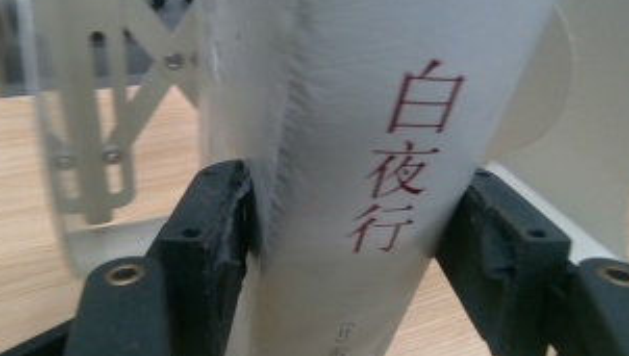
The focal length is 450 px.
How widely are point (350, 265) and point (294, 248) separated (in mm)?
11

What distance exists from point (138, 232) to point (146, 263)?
0.678 feet

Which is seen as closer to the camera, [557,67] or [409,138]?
[409,138]

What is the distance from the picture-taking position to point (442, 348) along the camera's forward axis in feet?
0.780

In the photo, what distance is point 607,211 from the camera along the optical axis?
31.0 centimetres

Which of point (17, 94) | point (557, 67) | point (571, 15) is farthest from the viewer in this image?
point (17, 94)

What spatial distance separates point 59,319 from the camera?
0.214 meters

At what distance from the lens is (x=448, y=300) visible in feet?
0.857

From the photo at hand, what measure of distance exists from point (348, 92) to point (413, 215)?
2.8 centimetres

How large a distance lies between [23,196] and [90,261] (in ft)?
0.241

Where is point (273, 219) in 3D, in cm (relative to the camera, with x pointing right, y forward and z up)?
(-0.7, 7.9, -0.7)

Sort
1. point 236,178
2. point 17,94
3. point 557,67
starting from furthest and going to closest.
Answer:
point 17,94
point 557,67
point 236,178

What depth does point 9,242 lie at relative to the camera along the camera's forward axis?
242mm

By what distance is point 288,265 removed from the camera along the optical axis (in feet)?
0.278

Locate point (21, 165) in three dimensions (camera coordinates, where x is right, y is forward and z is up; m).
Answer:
(-0.194, 0.289, 0.008)

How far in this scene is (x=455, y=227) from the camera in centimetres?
9.2

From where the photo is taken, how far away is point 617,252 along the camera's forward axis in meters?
0.312

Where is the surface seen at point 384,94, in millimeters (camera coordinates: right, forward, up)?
(10, 65, 12)

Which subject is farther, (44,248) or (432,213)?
(44,248)

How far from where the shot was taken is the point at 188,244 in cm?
7.1

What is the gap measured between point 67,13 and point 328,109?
164 millimetres

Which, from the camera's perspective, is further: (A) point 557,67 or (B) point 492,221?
(A) point 557,67

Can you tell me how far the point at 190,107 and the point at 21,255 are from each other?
0.587ft
